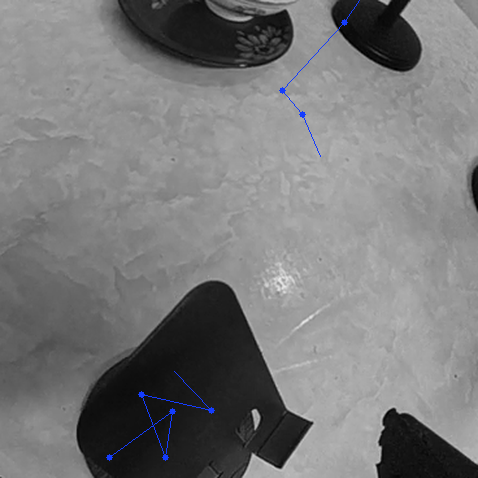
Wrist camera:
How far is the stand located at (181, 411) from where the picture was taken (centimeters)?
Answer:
I'd estimate 13.6 cm.
